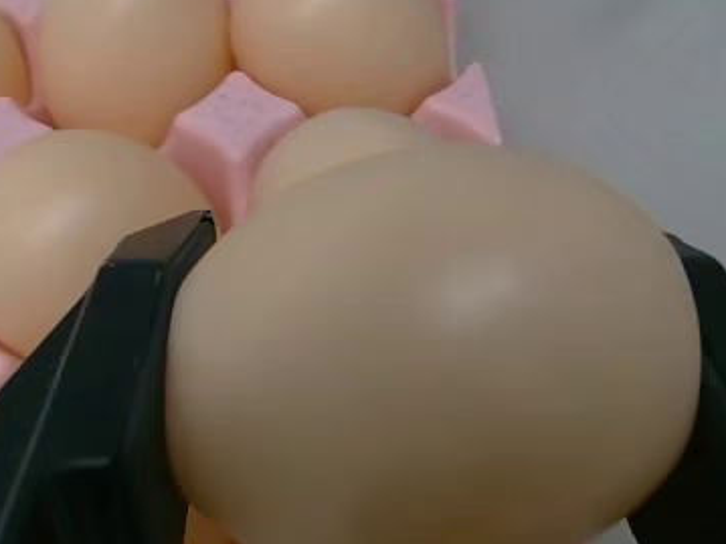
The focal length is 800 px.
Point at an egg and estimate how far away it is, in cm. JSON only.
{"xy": [435, 360], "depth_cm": 6.2}
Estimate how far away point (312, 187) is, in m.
0.07
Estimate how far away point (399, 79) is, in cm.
14.2
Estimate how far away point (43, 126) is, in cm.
14.1
